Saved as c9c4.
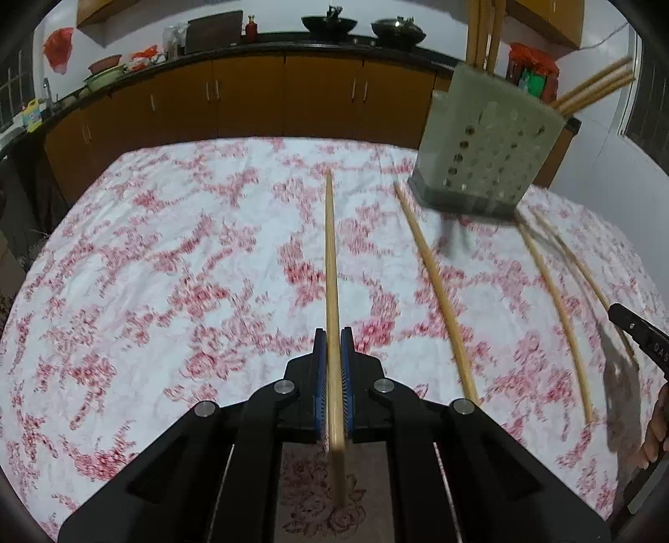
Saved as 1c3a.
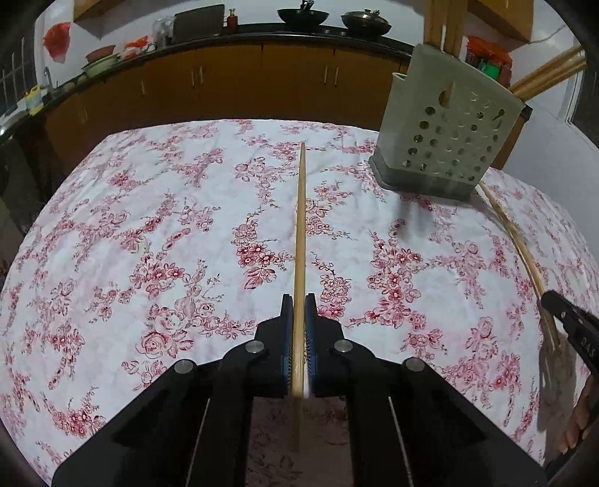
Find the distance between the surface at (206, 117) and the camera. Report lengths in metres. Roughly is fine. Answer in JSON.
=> {"estimate_m": 1.18}
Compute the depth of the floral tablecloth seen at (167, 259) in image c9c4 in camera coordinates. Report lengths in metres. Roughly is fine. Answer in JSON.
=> {"estimate_m": 0.16}
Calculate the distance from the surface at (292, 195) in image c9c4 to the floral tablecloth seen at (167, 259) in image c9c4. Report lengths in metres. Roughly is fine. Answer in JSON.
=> {"estimate_m": 0.12}
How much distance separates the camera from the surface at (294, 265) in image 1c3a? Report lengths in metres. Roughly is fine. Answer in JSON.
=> {"estimate_m": 0.15}
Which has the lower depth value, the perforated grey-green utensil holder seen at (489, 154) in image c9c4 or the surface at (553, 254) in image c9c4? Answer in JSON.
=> {"estimate": "perforated grey-green utensil holder seen at (489, 154) in image c9c4"}
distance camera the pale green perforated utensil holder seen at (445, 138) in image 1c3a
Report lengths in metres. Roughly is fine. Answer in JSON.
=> {"estimate_m": 0.16}
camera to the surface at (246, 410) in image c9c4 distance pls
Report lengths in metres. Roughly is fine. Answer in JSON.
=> {"estimate_m": 0.06}
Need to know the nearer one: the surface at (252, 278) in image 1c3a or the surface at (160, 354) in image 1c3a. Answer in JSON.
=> {"estimate": "surface at (160, 354) in image 1c3a"}
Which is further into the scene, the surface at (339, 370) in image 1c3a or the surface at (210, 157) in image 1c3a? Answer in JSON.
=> {"estimate": "surface at (210, 157) in image 1c3a"}
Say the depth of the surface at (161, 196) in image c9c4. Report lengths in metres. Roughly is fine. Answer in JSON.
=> {"estimate_m": 0.21}
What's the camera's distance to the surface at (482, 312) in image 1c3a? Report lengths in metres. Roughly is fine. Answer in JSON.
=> {"estimate_m": 0.13}
